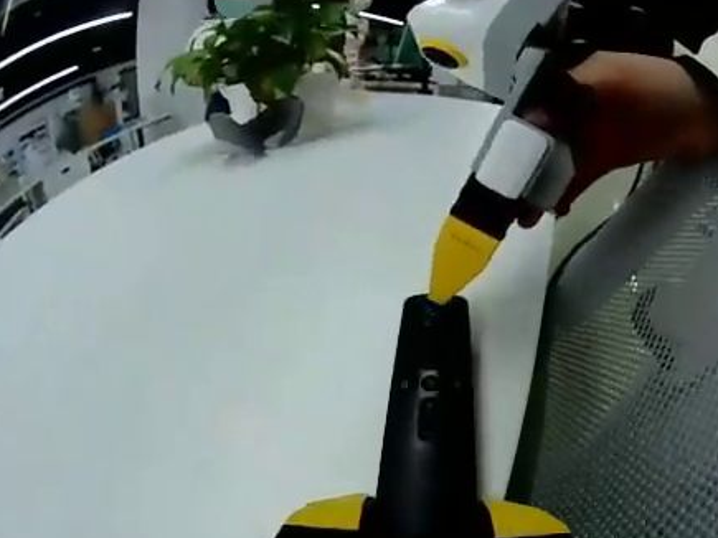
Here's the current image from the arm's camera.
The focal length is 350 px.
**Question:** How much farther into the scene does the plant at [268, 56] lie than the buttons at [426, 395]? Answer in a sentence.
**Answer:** Seen from the camera, the plant at [268, 56] lies further off than the buttons at [426, 395] by about 40.6 centimeters.

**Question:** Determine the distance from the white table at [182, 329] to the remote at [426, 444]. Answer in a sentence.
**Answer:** The segment joining the white table at [182, 329] and the remote at [426, 444] has a length of 17.0 centimeters.

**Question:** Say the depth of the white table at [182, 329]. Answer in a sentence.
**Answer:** Along the camera's viewing axis, the white table at [182, 329] is 20.3 centimeters out.

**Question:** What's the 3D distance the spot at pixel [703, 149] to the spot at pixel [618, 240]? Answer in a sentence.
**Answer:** The real-world distance between the spot at pixel [703, 149] and the spot at pixel [618, 240] is approximately 8.4 centimeters.

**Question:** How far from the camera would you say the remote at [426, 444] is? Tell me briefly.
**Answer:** The remote at [426, 444] is at a depth of 10.6 centimeters.

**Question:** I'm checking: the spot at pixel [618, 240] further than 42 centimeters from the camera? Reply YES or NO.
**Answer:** NO

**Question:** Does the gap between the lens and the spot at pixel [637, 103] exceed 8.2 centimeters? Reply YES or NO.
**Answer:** YES

